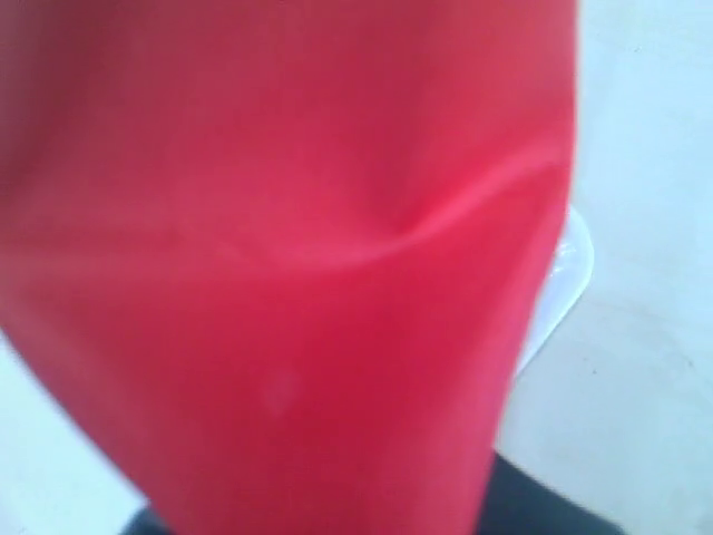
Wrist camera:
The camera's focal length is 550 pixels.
Q: Give me the depth of pixel (163, 137). Use millimeters.
A: about 283 mm
Q: camera to pixel (656, 175) distance pls
Use millimeters.
A: about 274 mm
Q: depth from camera for pixel (701, 251)
Use millimeters.
A: about 257 mm
Q: Which would the camera see as farther away: pixel (531, 110) or pixel (414, 287)?
A: pixel (531, 110)
Q: How far is it from pixel (163, 137) over to pixel (531, 110) (millimeters)?
A: about 192 mm
